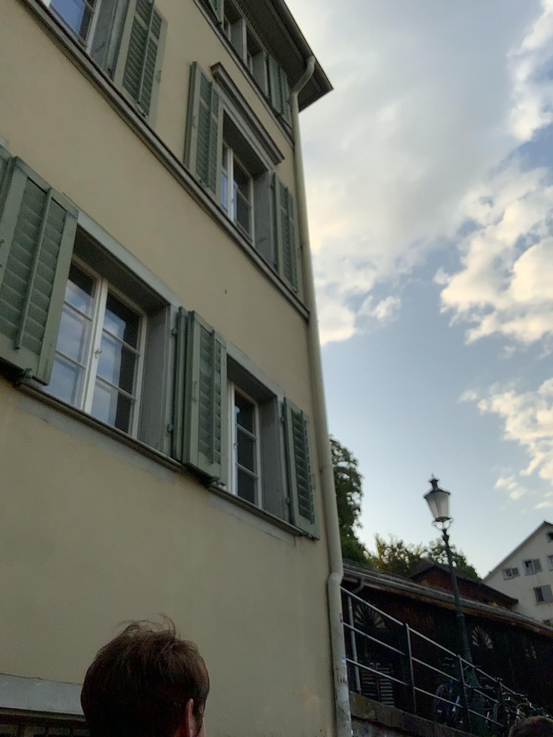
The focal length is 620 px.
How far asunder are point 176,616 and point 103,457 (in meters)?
0.99

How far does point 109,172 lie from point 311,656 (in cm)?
397

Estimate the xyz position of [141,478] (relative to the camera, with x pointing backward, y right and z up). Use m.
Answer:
(-3.58, -0.79, -0.64)

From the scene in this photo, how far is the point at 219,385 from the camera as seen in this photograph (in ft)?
15.0

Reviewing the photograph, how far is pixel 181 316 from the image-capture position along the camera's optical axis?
175 inches

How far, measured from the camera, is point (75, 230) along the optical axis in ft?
12.3

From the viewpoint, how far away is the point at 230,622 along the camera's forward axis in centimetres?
392

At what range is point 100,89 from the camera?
451 centimetres

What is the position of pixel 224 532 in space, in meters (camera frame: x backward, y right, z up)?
(-4.22, -0.36, -1.13)

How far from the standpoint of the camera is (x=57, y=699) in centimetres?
256

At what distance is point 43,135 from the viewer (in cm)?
375

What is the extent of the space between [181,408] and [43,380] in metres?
1.19

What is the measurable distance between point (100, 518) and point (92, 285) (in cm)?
169

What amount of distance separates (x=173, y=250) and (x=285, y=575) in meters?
2.64

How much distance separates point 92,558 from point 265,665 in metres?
1.72

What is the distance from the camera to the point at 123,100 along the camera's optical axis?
15.5ft

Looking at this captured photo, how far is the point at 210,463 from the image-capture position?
420cm

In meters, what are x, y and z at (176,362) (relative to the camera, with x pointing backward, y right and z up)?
(-4.27, -0.70, 0.03)
